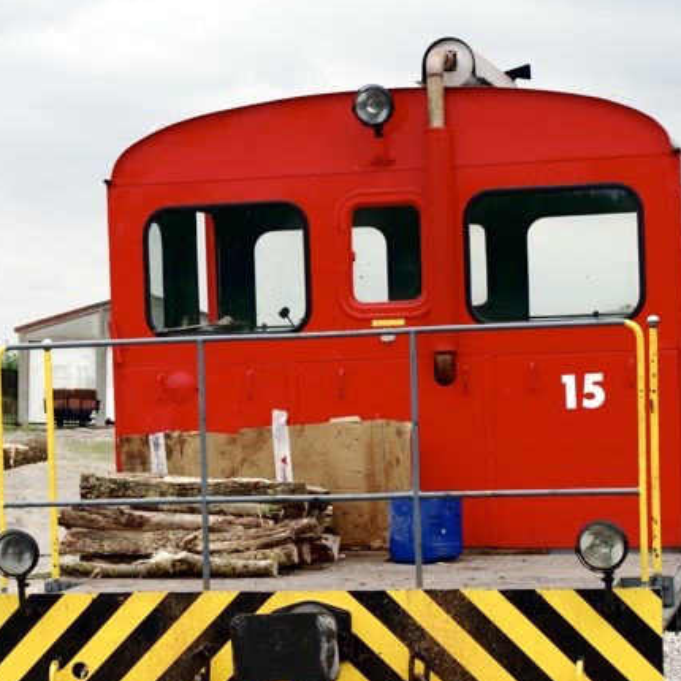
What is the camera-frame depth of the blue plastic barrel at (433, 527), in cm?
667.6
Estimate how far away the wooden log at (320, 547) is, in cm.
658.2
